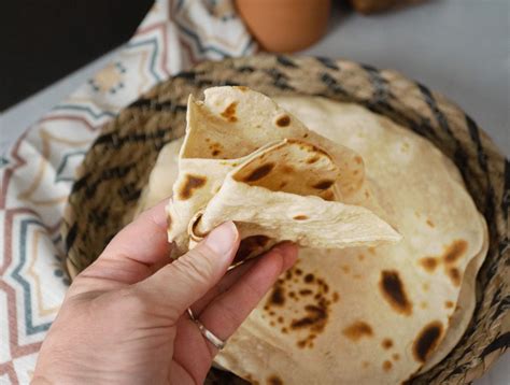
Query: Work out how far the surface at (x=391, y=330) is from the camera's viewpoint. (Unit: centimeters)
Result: 34.6 centimeters
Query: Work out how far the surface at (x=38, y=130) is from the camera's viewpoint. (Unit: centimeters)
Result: 44.9 centimeters
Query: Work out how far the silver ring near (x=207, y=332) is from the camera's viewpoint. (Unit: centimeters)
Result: 32.8 centimeters
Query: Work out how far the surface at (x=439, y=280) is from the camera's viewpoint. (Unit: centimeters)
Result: 35.1 centimeters
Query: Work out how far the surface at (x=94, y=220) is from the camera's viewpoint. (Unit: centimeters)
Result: 38.7 centimeters
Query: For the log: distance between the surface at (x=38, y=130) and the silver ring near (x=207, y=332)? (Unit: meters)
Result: 0.173 meters
